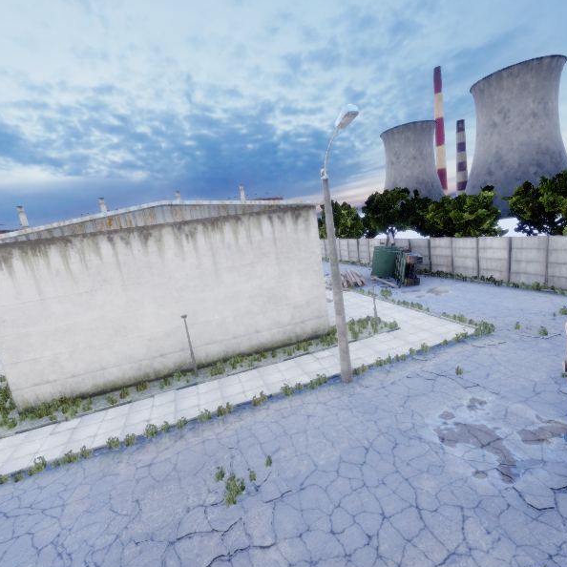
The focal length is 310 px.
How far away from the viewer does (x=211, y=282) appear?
54.0ft

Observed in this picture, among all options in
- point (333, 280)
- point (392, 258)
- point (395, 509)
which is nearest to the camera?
point (395, 509)

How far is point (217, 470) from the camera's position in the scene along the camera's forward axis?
9343mm

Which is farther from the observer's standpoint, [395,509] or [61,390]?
[61,390]

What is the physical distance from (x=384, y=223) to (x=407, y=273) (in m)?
17.3

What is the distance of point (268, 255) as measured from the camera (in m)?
17.2

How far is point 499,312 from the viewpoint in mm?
18680

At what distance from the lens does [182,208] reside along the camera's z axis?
51.0 feet

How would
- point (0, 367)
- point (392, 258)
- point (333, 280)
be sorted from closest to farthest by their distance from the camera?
1. point (333, 280)
2. point (0, 367)
3. point (392, 258)

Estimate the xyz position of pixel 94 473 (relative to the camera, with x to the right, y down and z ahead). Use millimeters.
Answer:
(-6156, 6228, 10020)

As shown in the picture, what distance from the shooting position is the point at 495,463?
811 centimetres

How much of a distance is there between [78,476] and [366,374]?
444 inches

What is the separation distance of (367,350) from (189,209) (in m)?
11.8

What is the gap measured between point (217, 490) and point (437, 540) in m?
5.62

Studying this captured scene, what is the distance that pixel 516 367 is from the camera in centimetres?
1251

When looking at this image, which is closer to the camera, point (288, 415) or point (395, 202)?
point (288, 415)

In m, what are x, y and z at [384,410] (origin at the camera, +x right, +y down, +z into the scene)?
(3.66, 4.62, 10.99)

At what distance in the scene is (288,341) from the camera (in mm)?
18247

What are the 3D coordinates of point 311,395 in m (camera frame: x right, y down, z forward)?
(1.19, 4.67, 12.67)

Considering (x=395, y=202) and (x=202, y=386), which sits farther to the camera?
(x=395, y=202)

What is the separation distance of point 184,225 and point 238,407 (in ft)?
30.1

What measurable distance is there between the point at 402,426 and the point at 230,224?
12.1 meters

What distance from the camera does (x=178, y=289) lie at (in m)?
16.0
